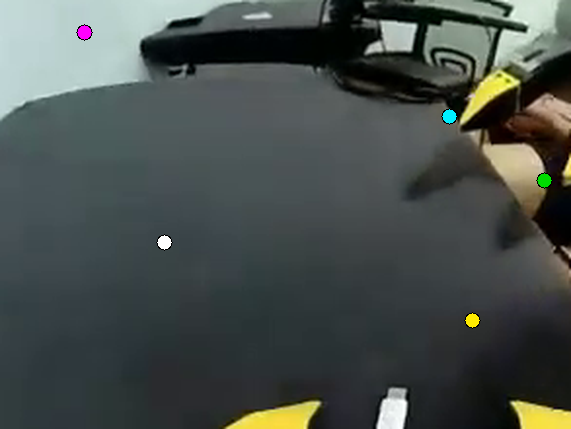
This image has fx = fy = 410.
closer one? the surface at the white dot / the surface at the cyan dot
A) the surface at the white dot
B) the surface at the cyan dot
A
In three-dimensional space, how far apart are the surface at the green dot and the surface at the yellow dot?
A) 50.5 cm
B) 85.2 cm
B
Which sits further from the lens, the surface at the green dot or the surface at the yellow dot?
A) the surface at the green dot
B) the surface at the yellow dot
A
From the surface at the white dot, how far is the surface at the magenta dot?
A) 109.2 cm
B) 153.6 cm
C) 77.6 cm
C
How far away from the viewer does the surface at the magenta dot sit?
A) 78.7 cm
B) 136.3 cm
A
